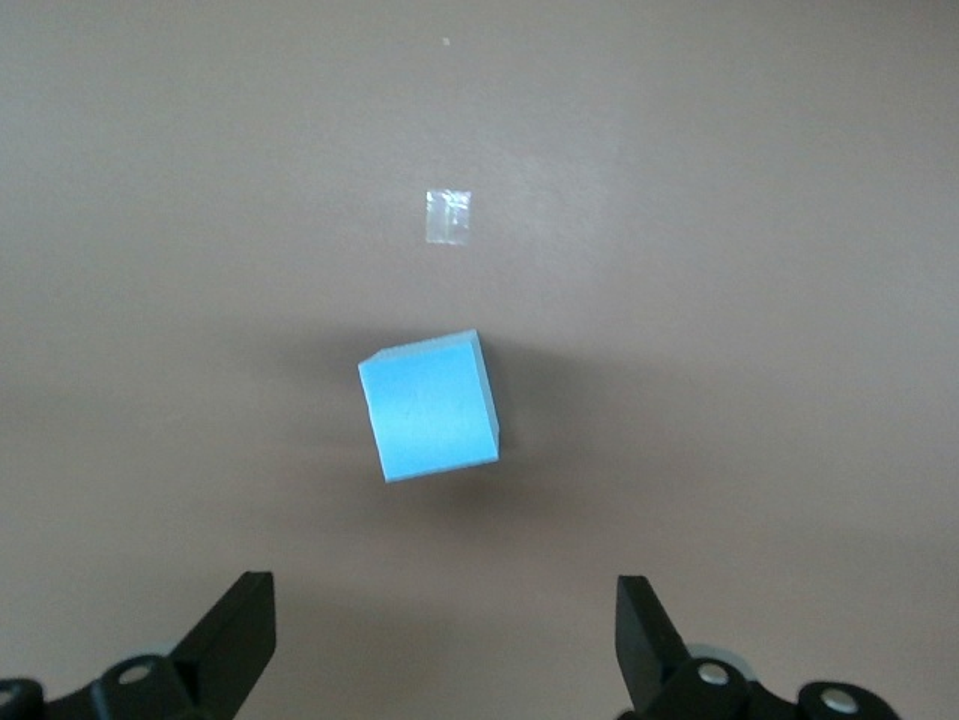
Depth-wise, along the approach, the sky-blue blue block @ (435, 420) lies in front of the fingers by 132 millimetres.
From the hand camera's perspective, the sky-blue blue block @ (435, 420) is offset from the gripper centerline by 23 millimetres up.
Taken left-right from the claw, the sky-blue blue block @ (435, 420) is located 15 millimetres left.
